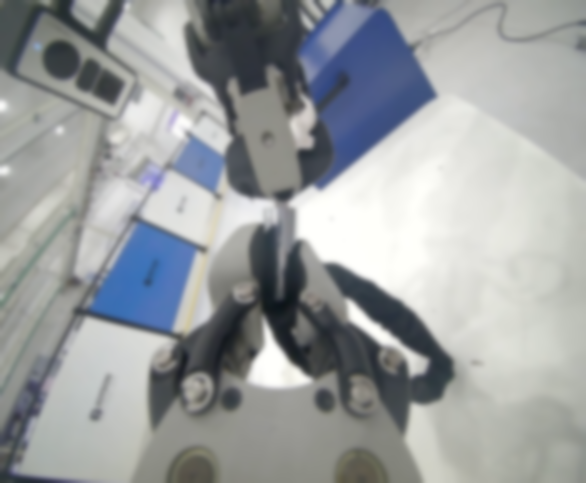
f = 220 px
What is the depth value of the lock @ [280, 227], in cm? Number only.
11
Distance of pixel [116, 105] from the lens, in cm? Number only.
13
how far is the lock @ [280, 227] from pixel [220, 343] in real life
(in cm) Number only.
6
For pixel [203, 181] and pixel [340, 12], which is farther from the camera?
pixel [203, 181]
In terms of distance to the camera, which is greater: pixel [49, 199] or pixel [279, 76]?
pixel [49, 199]
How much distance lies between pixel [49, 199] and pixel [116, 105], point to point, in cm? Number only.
630
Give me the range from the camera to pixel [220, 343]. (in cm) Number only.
7
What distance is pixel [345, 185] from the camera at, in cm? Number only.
59
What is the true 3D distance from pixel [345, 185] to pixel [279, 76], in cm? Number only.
54
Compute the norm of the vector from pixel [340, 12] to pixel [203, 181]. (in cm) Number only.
412
